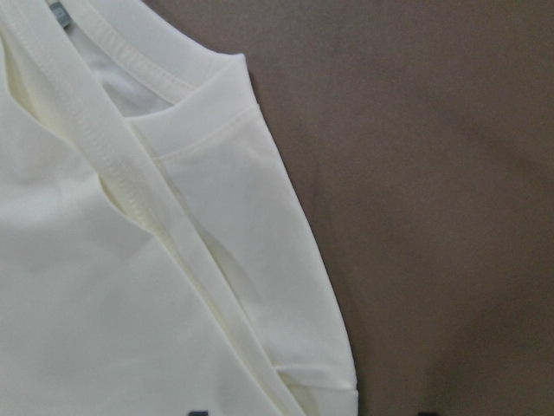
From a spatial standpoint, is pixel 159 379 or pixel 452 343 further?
pixel 159 379

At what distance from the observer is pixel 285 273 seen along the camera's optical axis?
161 millimetres

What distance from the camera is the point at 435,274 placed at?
15.0 centimetres

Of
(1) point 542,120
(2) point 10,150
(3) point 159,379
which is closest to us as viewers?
(1) point 542,120

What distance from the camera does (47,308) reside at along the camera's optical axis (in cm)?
18.4

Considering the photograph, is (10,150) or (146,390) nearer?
(146,390)

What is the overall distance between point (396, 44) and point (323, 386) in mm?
136

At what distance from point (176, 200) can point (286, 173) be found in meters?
0.050

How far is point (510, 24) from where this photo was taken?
0.489 feet

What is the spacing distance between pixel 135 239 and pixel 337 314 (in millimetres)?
92

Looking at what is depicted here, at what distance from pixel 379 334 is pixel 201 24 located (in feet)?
0.490

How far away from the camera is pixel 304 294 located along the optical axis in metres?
0.158

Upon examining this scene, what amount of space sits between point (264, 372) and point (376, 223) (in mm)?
74

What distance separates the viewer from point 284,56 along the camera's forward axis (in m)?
0.166

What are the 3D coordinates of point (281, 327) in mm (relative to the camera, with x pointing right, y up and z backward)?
(1, -48, -159)

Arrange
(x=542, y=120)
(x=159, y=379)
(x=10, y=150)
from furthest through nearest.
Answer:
(x=10, y=150) → (x=159, y=379) → (x=542, y=120)

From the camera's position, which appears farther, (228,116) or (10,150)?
(10,150)

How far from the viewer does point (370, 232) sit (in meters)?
0.156

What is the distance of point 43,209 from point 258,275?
10.8 cm

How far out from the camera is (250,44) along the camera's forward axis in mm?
170

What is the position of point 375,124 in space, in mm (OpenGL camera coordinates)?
(38, 32, -157)

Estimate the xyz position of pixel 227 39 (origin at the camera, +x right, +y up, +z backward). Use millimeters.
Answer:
(-22, 72, -172)

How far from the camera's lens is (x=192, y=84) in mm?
174
